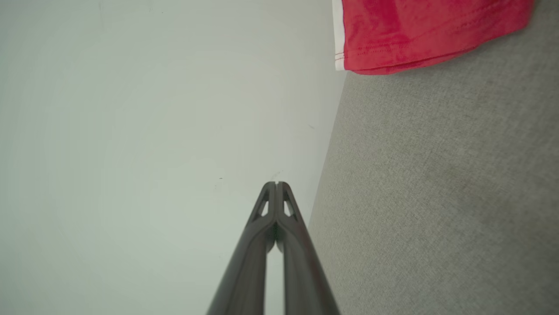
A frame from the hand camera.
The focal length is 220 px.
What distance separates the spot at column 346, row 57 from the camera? approx. 17.1 centimeters
